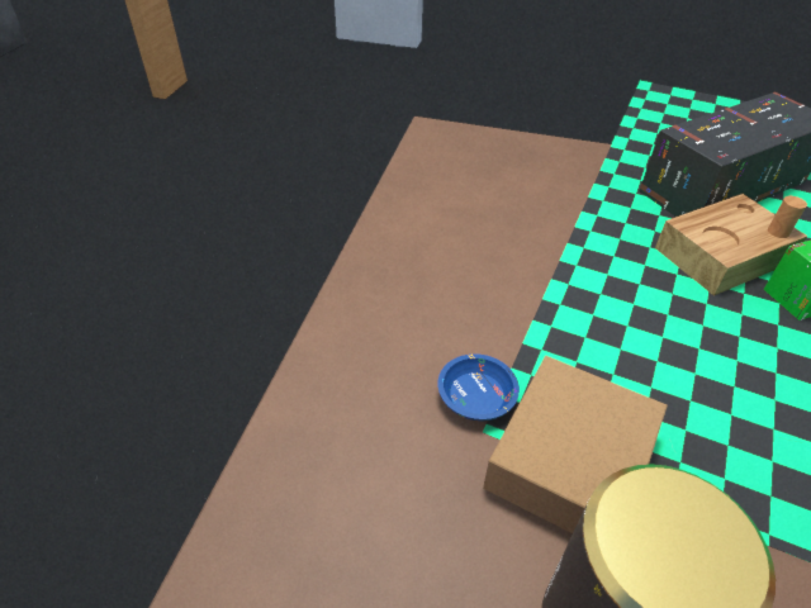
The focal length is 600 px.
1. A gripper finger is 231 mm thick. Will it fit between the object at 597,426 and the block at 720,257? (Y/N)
N
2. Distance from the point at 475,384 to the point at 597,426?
92 mm
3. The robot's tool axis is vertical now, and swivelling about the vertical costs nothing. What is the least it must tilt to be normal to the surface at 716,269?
89 degrees
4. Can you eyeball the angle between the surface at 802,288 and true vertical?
0 degrees
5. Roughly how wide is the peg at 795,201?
17 mm
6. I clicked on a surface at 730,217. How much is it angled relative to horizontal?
0 degrees
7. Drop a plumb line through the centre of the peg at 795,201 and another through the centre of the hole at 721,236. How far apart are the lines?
53 mm
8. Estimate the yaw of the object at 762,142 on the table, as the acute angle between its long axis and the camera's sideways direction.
30 degrees
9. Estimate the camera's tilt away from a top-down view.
45 degrees
